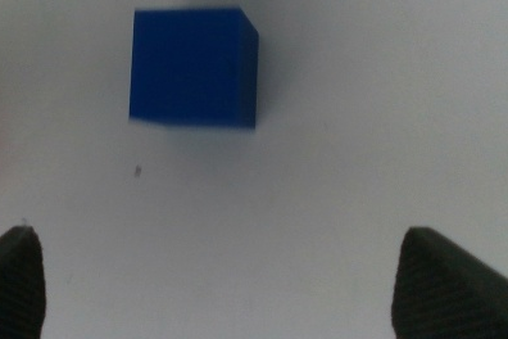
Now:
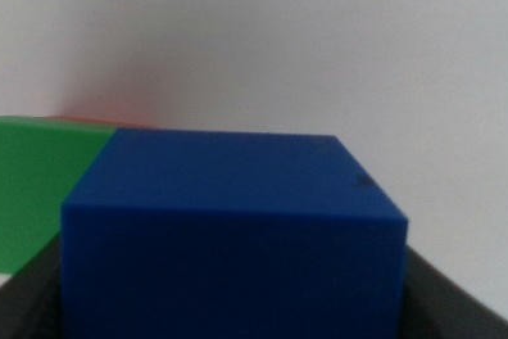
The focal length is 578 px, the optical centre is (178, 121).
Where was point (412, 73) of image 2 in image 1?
hidden
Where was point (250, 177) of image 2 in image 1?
on the gripper
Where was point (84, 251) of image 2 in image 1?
on the gripper
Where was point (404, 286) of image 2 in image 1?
on the gripper
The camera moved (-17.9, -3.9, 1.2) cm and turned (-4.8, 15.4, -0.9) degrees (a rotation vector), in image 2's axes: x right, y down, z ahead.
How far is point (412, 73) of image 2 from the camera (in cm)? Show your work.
Match in image 1: hidden, so can't triangulate
Depth by eye: about 28.2 cm
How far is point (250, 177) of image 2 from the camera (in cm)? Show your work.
Match in image 1: it moves with the camera, so can't triangulate
Depth by eye: about 11.3 cm
